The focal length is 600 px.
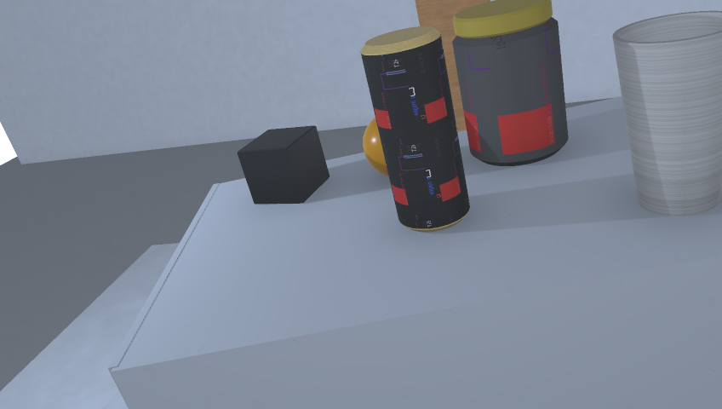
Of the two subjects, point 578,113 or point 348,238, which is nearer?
point 348,238

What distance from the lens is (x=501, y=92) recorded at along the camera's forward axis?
18.18 inches

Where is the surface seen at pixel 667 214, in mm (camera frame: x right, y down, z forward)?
(190, 6, 373)

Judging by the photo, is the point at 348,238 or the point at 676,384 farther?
the point at 348,238

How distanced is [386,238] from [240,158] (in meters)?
0.169

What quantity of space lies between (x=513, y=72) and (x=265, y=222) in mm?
233

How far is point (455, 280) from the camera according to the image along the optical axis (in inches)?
14.30

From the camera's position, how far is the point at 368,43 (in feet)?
1.282

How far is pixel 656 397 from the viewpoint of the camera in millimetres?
368

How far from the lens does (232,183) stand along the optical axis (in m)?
0.612

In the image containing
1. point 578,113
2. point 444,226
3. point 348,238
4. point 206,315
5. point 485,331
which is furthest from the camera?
point 578,113

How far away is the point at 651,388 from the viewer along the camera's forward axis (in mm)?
365

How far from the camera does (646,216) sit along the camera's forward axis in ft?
1.242

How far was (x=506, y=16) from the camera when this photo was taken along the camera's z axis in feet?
1.441

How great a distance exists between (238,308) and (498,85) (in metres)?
0.253

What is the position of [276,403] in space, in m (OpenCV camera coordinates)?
(-0.052, 0.123, 0.370)

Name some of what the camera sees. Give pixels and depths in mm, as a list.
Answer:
- can [417, 127]: 387 mm
- jar [511, 81]: 456 mm
- block [284, 165]: 510 mm
- cup [673, 109]: 337 mm

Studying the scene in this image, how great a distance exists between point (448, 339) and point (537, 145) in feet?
0.658
